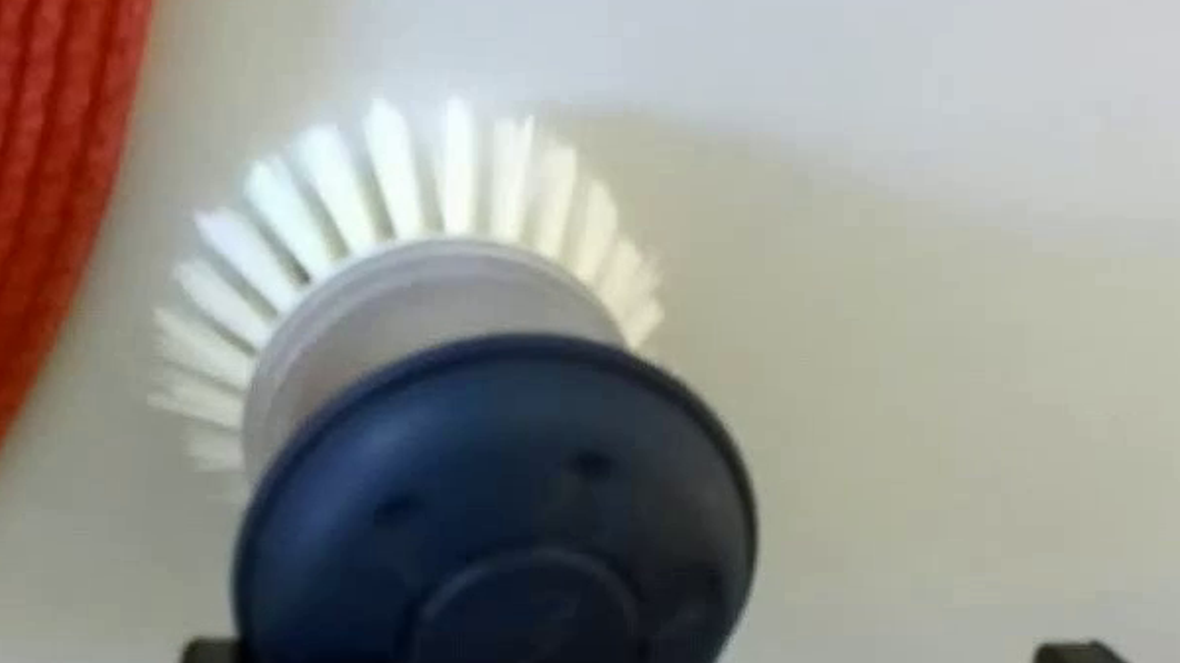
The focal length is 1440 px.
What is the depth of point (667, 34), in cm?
19.6
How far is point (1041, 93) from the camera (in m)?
0.207
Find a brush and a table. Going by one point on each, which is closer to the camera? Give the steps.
Brush: at (449, 445), depth ≈ 14.0 cm
Table: at (980, 172), depth ≈ 21.2 cm
Depths: 14.0 < 21.2
Closer: brush
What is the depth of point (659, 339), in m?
0.220
